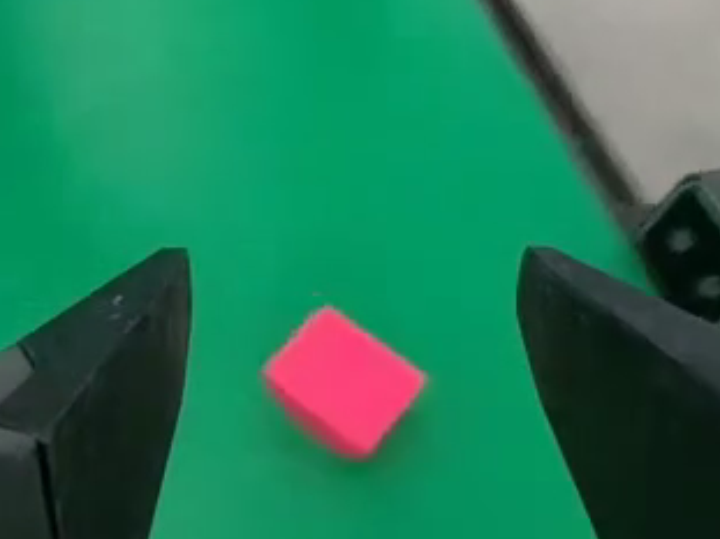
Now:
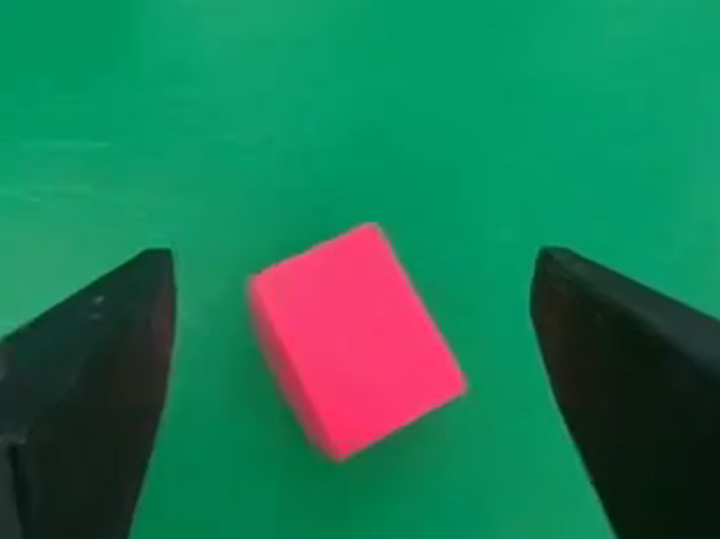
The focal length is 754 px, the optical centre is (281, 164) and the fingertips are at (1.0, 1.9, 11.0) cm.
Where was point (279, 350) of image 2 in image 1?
[298, 404]
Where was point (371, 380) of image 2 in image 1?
[361, 396]
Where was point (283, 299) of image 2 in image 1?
[287, 368]
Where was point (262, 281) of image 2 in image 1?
[270, 367]
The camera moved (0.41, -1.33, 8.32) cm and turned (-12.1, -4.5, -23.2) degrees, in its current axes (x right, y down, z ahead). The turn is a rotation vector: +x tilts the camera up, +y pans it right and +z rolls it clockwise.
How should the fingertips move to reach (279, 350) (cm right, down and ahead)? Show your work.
Match in image 1: (298, 404)
Lens distortion: small
With the camera's turn undone = (298, 404) rotated by (12.1, 4.5, 23.2) degrees = (293, 241)
Disparity in y = 241 - 350 = -109 px
Pixels from centre = 241 - 164 = 77 px
Depth = (focal length * move down - pixels from centre * move ahead) / disparity = (754 * (-1.33) - 77 * 8.32) / (-109) = (-1002.82 - 640.64) / (-109) = -1643.46 / (-109) = 15.1 cm
Right of the camera = (x - centre x) * depth / focal length = (279 - 281) * 15.1 / 754 = 0.0 cm
Down from the camera = (y - centre y) * depth / focal length = (350 - 164) * 15.1 / 754 = 3.7 cm
From the fingertips = (right, down, depth) - fingertips = (0.0, 3.7, 15.1) - (1.0, 1.9, 11.0) = (-1.0, 1.8, 4.1) cm
If I closed now, would that point be between the fingertips? no
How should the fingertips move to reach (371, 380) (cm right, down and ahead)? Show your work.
Match in image 1: (361, 396)
Lens distortion: small
With the camera's turn undone = (361, 396) rotated by (12.1, 4.5, 23.2) degrees = (352, 259)
Disparity in y = 259 - 380 = -121 px
Pixels from centre = 259 - 164 = 95 px
Depth = (focal length * move down - pixels from centre * move ahead) / disparity = (754 * (-1.33) - 95 * 8.32) / (-121) = (-1002.82 - 790.4) / (-121) = -1793.22 / (-121) = 14.8 cm
Right of the camera = (x - centre x) * depth / focal length = (371 - 281) * 14.8 / 754 = 1.8 cm
Down from the camera = (y - centre y) * depth / focal length = (380 - 164) * 14.8 / 754 = 4.2 cm
From the fingertips = (right, down, depth) - fingertips = (1.8, 4.2, 14.8) - (1.0, 1.9, 11.0) = (0.8, 2.3, 3.8) cm
If I closed now, would that point be between the fingertips? no
